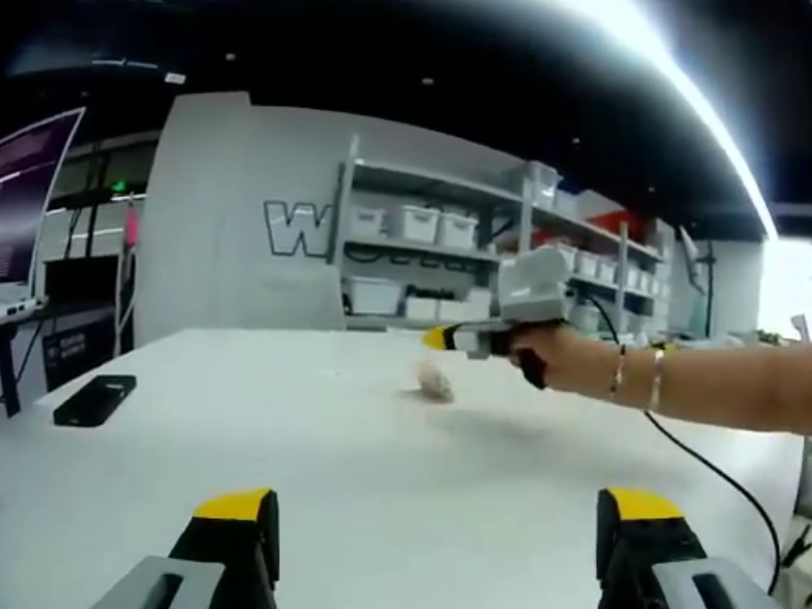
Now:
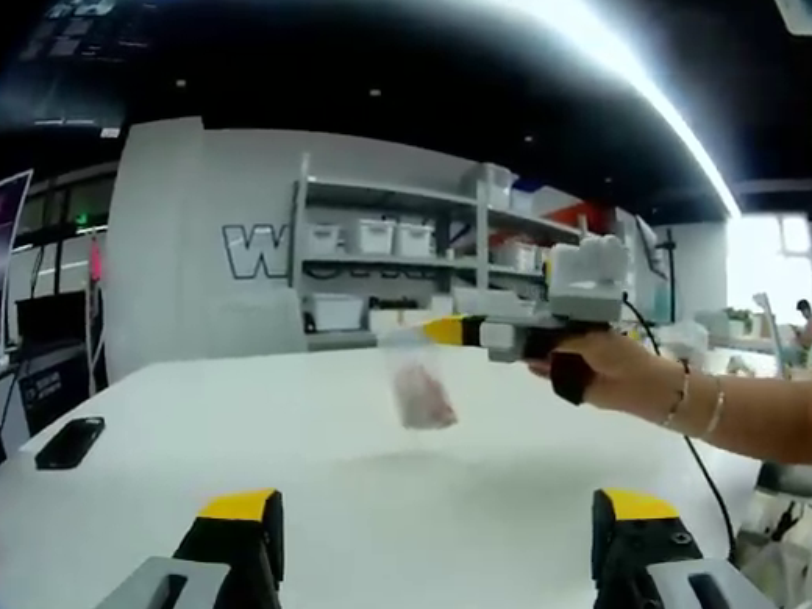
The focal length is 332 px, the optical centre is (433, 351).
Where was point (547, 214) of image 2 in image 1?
[590, 218]
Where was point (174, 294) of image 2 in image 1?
[210, 264]
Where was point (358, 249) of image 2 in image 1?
[401, 235]
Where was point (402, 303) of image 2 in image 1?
[439, 294]
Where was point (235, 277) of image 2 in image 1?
[273, 252]
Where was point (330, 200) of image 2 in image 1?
[376, 184]
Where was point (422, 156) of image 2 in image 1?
[469, 149]
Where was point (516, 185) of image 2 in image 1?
[560, 185]
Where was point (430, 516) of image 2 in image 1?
[511, 497]
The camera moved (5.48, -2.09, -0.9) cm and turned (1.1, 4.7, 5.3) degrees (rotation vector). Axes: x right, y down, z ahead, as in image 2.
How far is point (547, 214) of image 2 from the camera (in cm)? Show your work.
In image 1: (590, 218)
Lens distortion: too large to triangulate
Estimated depth ≈ 412.0 cm
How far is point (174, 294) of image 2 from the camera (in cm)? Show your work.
In image 1: (210, 264)
Lens distortion: too large to triangulate
Estimated depth ≈ 207.7 cm
